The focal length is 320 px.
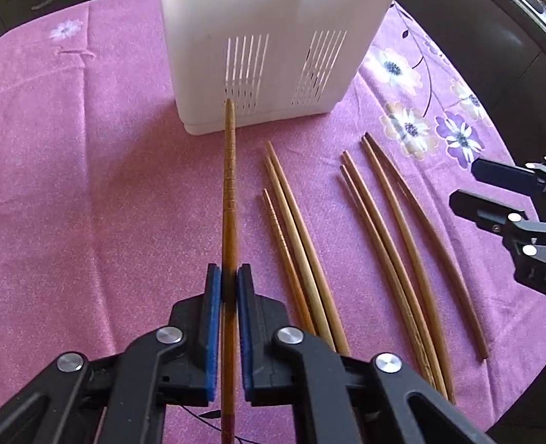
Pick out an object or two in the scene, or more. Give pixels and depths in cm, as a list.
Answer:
- white plastic holder (276, 15): 14.0 cm
- pink flowered tablecloth (66, 179): 20.1 cm

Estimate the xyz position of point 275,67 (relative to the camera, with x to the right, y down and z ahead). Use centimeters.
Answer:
(0.4, -9.7, 18.3)

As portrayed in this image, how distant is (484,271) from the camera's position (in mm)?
239

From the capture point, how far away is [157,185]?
21.4 centimetres

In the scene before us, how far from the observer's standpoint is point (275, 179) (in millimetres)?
226

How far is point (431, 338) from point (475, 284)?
69mm

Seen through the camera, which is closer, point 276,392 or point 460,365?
point 276,392

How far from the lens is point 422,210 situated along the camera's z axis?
0.241m

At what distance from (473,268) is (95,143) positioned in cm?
33.5

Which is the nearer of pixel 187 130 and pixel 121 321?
pixel 121 321

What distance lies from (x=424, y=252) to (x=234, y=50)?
202mm

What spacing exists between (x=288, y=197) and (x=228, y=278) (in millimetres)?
117

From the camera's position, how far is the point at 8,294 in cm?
16.4

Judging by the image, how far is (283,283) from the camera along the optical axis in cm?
20.7

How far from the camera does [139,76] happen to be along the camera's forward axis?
0.802 feet

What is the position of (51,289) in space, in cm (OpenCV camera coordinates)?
(-15.0, 5.0, 17.5)

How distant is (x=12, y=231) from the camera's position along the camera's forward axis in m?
0.180

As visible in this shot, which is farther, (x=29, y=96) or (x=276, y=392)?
(x=29, y=96)
